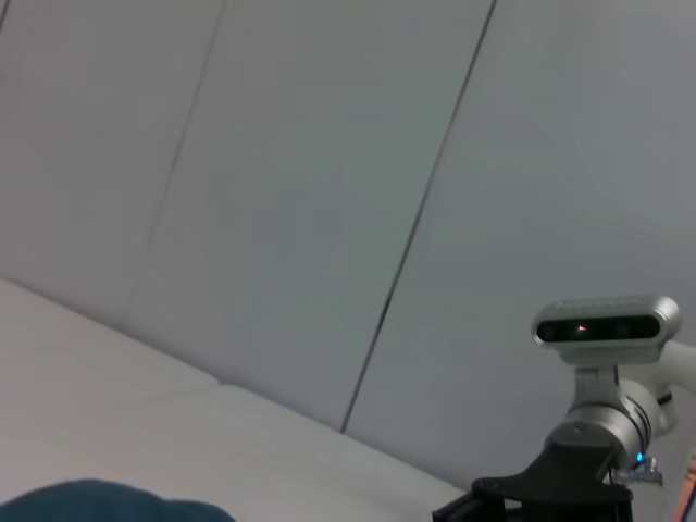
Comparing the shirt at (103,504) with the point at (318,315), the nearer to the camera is the shirt at (103,504).
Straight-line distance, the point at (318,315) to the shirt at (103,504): forty-seven centimetres.
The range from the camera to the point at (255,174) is ninety-six centimetres.
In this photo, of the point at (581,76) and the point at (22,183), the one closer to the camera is the point at (581,76).
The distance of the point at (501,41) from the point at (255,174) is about thirty-eight centimetres.
